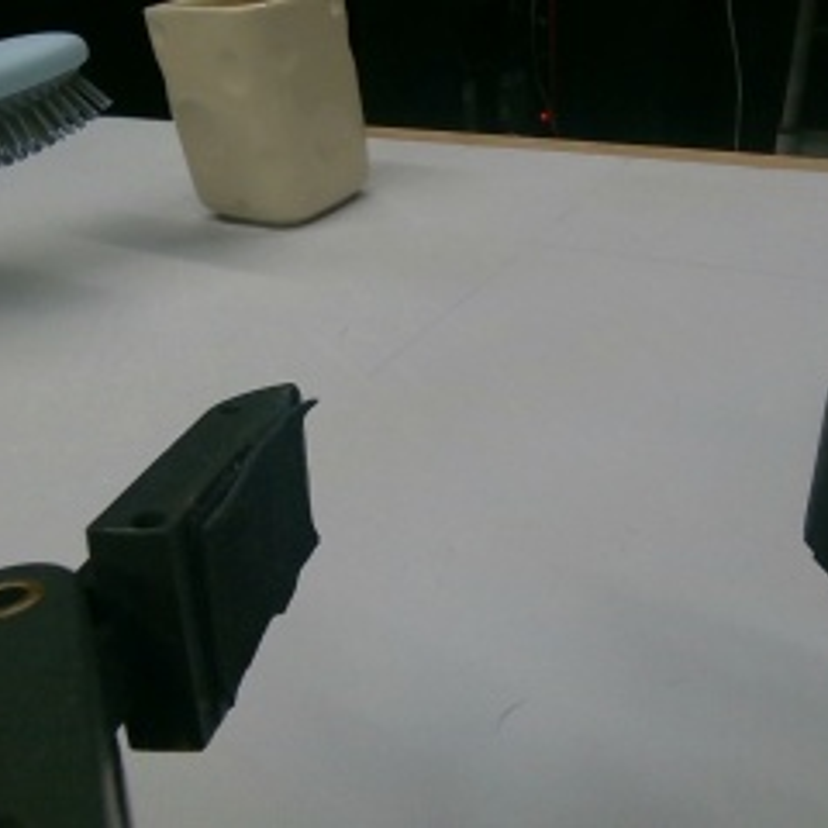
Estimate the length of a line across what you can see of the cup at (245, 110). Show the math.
Actual span ≈ 9.7 cm
Edge pixels: (173, 123), (357, 92)
Span in pixels = √((357 - 173)² + (123 - 92)²) = 187 px
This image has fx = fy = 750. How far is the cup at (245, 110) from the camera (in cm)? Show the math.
Distance from the camera = focal length · actual span / span in pixels = 750 · 9.7 / 187 = 38.9 cm
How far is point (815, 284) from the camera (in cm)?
30.9
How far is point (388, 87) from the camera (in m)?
1.753
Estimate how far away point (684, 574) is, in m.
0.184
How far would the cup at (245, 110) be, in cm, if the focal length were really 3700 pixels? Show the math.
Distance from the camera = focal length · actual span / span in pixels = 3700 · 9.7 / 187 = 191.9 cm
